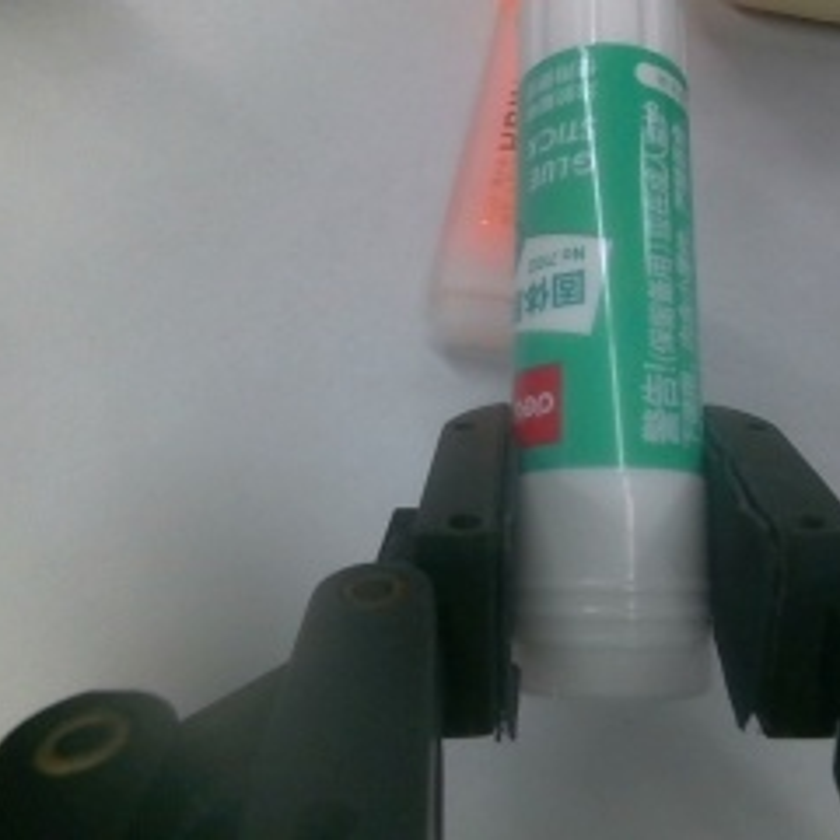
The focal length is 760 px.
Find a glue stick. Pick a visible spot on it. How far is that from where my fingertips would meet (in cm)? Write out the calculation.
Where the fingertips would meet: at (594, 463), depth: about 11.2 cm
Glue stick: at (610, 526), depth: about 7.5 cm
Forward = object depth - fingertip depth = 7.5 - 11.2 = -3.7 cm
Right of the fingertips: about -0.1 cm
Down from the fingertips: about 0.4 cm
Straight-line distance = sqrt(forward^2 + right^2 + down^2) = sqrt((-3.7)^2 + (-0.1)^2 + 0.4^2) = 3.7 cm
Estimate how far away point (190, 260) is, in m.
0.172
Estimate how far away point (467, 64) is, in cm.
18.0
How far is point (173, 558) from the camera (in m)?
0.151
